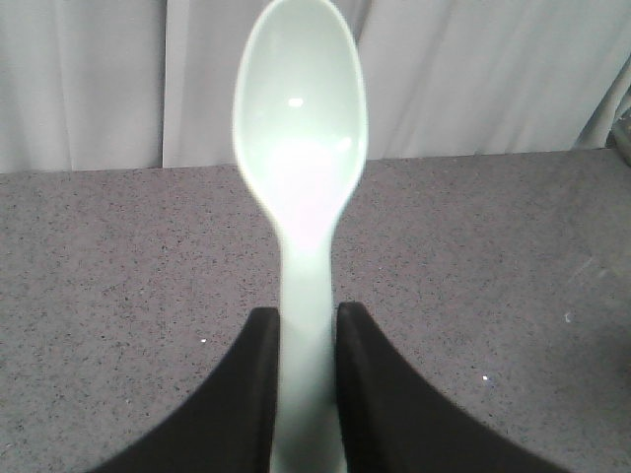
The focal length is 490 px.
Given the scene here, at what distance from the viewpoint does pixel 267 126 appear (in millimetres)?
156

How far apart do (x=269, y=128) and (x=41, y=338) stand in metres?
0.397

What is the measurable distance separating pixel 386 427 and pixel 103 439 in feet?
1.313

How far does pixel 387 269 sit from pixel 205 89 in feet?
0.998

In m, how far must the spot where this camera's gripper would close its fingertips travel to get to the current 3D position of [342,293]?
0.441

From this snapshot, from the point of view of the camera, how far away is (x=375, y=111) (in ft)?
2.193

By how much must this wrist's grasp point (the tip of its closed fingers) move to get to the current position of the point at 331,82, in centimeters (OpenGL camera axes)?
(0.9, 7.3, -3.6)

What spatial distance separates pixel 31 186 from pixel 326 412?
1.871 feet

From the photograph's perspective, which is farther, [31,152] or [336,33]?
[31,152]

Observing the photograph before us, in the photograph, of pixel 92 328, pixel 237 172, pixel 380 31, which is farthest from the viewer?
pixel 237 172

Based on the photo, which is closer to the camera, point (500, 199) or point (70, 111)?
point (70, 111)

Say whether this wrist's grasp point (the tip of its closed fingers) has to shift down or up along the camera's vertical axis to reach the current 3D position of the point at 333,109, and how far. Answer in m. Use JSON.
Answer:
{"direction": "up", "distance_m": 0.064}

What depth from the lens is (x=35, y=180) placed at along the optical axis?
0.582m

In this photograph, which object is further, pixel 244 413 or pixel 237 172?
pixel 237 172

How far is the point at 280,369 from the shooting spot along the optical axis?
10.8 cm

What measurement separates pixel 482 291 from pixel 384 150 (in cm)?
25.4

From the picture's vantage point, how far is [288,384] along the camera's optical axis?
115 mm

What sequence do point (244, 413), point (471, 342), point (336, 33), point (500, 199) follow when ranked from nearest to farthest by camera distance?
1. point (244, 413)
2. point (336, 33)
3. point (471, 342)
4. point (500, 199)

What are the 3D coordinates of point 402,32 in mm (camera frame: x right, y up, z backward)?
(118, 219, -589)

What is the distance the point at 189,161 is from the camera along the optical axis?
64.7cm

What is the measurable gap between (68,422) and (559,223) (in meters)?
0.667

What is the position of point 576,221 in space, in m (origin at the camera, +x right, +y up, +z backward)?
(0.404, -0.008, -0.736)

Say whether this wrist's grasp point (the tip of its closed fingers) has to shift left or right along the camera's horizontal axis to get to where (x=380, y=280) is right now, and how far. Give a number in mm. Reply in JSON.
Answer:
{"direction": "right", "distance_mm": 90}

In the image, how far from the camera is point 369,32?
0.584m

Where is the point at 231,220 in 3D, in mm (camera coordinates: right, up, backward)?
(-89, -5, -600)

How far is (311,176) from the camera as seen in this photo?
0.486 ft

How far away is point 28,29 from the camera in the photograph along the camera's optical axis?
48.3cm
